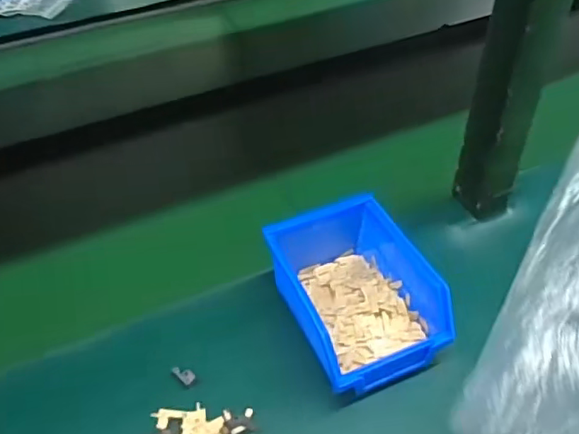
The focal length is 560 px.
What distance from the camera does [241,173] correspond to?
924mm

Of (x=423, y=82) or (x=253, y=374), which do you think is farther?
(x=423, y=82)

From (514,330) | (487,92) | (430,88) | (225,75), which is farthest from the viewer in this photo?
(225,75)

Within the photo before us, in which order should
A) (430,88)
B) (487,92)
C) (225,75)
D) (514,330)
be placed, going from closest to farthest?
1. (514,330)
2. (487,92)
3. (430,88)
4. (225,75)

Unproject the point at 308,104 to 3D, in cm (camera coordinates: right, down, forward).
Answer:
(3.4, -19.5, 97.9)

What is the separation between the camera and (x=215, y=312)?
49.5 centimetres

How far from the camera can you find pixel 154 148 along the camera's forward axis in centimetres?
83.5

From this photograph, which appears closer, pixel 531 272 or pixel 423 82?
pixel 531 272

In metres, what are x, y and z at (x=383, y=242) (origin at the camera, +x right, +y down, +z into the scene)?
(0.082, 0.022, 0.492)

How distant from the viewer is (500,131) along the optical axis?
1.636 ft

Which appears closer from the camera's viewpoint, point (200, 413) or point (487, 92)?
point (200, 413)

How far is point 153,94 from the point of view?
43.87 inches

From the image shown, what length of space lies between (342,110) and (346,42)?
0.232 meters

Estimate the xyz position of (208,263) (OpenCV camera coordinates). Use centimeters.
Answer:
(-9.4, 5.4, 65.1)

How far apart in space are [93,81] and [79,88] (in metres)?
0.027

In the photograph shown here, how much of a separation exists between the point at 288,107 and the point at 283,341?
1.911ft

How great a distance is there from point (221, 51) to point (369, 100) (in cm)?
31.7

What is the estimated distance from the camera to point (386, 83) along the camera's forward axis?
99.2cm

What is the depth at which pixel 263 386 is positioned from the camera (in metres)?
0.451

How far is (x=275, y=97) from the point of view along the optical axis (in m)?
0.968

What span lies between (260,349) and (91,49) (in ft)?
2.578

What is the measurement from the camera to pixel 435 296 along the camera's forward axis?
0.443 m

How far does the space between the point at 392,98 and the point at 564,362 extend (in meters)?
0.694
